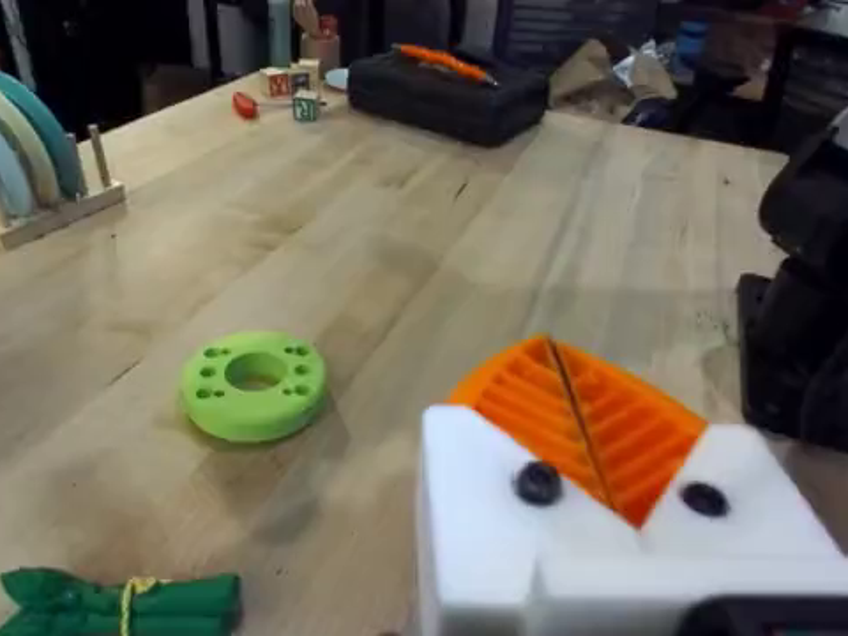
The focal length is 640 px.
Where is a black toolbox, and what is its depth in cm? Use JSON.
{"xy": [446, 90], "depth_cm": 79.1}
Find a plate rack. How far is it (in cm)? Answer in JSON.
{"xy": [30, 227], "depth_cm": 54.7}
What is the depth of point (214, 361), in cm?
40.6
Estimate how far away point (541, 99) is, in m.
0.867
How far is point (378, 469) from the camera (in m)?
0.368
